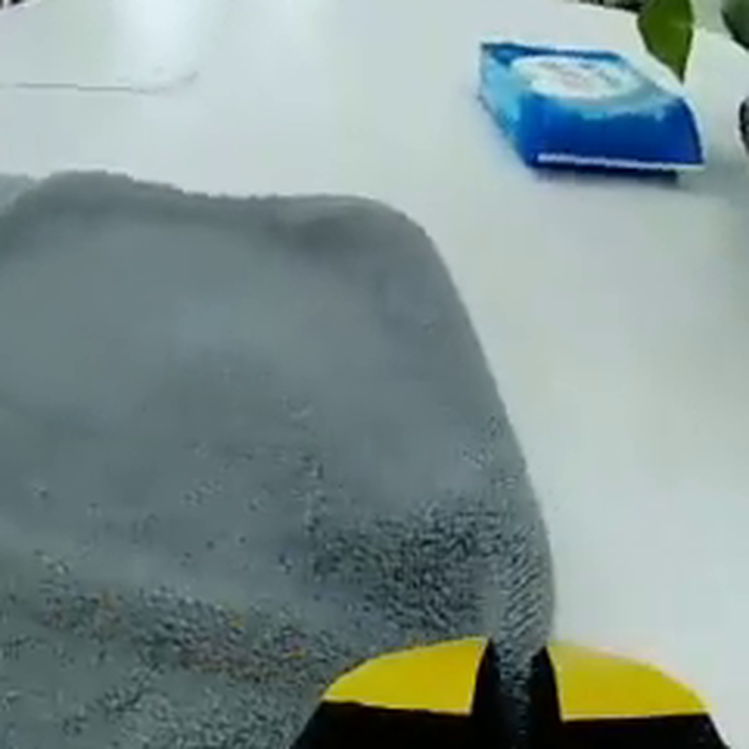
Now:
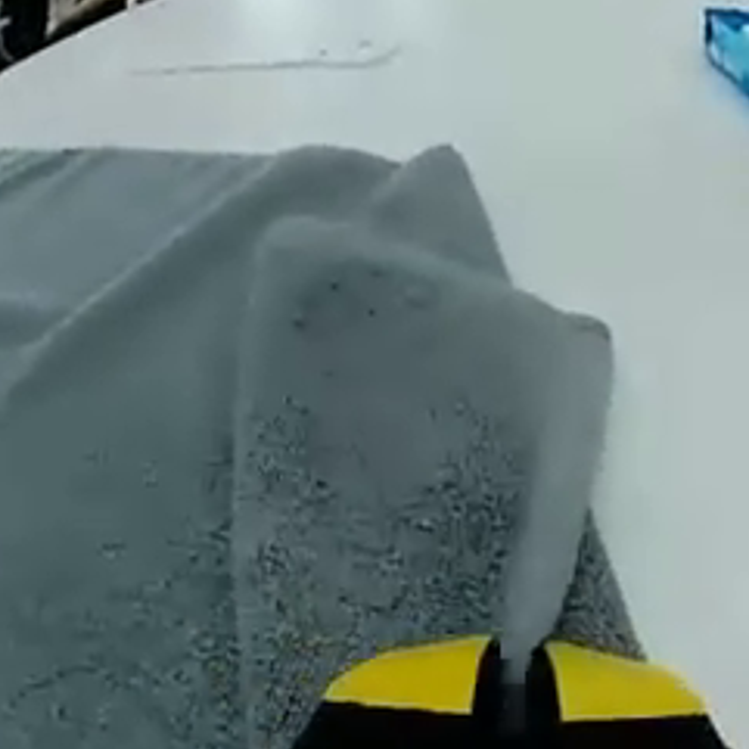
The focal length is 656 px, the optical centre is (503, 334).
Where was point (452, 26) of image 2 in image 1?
[252, 54]
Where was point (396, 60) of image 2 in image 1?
[186, 87]
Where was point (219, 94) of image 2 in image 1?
[27, 114]
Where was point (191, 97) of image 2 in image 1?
[4, 116]
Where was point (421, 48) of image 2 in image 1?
[214, 75]
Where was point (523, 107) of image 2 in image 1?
[274, 137]
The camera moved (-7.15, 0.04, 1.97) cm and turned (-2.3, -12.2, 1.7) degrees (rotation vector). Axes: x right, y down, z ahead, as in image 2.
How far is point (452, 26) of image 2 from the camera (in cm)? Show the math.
In image 1: (252, 54)
Lens distortion: too large to triangulate
Estimated depth: about 50.5 cm
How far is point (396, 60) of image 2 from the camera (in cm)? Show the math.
In image 1: (186, 87)
Lens distortion: too large to triangulate
Estimated depth: about 44.0 cm
